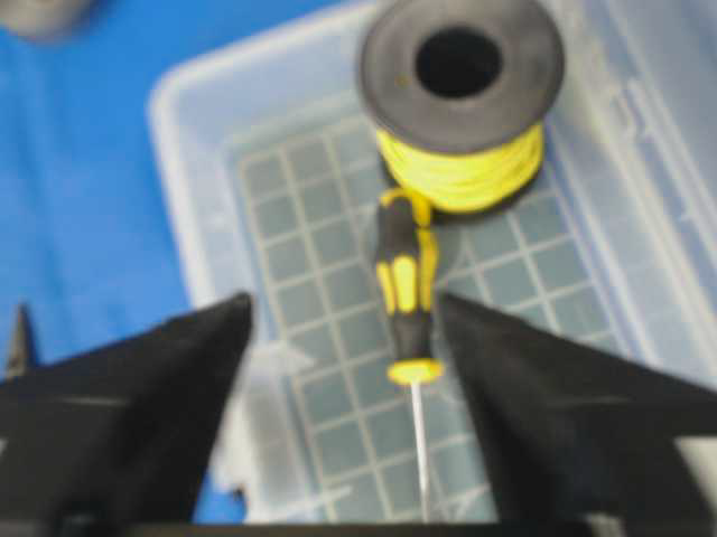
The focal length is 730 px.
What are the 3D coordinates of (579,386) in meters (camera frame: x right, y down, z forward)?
(0.030, 0.014, 0.096)

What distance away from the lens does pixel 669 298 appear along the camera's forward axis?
0.314m

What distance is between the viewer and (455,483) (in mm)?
311

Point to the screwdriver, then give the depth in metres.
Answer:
(406, 292), 0.313 metres

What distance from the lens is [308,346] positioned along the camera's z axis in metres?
0.340

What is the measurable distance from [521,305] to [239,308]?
206 millimetres

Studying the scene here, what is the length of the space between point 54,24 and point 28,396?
1.167 feet

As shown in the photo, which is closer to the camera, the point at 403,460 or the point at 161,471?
the point at 161,471

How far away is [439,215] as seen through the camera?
332 millimetres

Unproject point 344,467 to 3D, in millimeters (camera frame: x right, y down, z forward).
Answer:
(-4, 84, 323)

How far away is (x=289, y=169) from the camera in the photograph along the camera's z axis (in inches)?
14.25

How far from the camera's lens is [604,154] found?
332mm

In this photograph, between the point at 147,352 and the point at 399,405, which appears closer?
the point at 147,352

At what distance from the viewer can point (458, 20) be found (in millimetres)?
273

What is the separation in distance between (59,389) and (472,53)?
226mm

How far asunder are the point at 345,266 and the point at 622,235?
0.126 meters

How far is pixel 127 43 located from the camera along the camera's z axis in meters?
0.394
